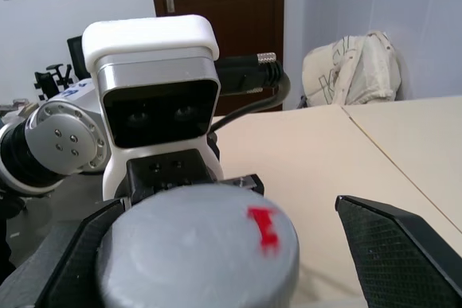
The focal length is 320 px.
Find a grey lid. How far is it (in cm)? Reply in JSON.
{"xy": [189, 278], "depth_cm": 6.6}
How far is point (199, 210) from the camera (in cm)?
7.9
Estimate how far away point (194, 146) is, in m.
0.144
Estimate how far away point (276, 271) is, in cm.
6.7
